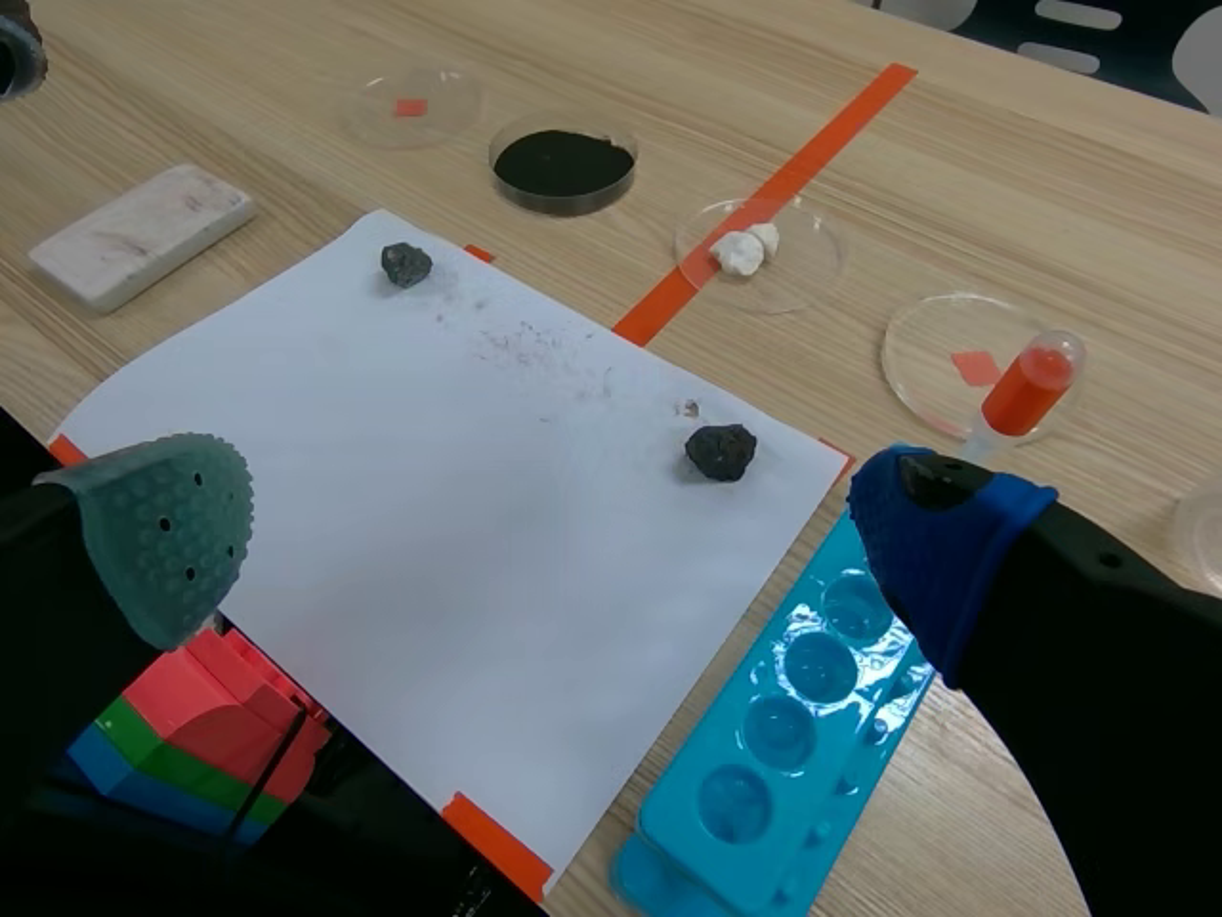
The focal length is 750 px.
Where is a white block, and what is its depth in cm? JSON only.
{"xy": [146, 234], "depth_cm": 39.9}
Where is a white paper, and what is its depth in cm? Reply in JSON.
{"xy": [499, 574], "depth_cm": 30.5}
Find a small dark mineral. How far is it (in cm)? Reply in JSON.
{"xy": [718, 449], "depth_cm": 31.8}
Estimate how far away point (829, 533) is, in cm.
29.8
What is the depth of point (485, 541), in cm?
31.3
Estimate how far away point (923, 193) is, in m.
0.442
